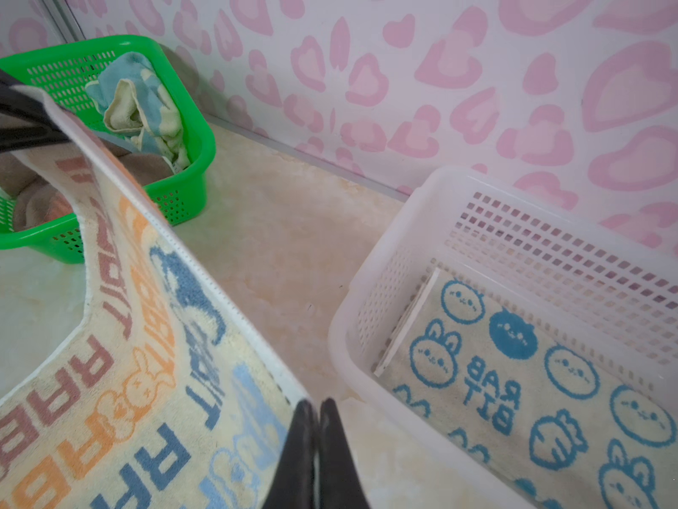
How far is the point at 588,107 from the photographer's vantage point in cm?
31.3

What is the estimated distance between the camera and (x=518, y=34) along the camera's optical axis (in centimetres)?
29.6

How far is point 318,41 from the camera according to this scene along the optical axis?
1.227 feet

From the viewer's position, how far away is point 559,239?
1.052ft

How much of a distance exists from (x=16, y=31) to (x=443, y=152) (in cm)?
79.5

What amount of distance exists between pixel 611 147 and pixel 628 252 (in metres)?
0.110

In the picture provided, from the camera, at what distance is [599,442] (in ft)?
0.916

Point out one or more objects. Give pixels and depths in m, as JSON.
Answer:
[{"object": "white basket", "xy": [359, 286], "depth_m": 0.245}]

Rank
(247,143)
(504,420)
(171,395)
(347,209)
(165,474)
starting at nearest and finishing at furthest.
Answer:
1. (165,474)
2. (171,395)
3. (504,420)
4. (347,209)
5. (247,143)

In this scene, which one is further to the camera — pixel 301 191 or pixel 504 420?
pixel 301 191

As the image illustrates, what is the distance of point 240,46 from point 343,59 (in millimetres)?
172

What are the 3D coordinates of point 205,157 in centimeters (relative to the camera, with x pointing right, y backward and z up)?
(-15.8, -32.1, 10.6)

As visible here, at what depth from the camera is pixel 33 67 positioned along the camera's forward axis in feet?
1.331

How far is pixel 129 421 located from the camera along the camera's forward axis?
249mm

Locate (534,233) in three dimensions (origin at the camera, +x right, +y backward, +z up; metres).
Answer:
(0.210, -0.329, 0.021)

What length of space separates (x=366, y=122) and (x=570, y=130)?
0.237m

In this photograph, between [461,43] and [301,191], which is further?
[301,191]

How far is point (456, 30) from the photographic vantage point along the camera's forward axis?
311mm
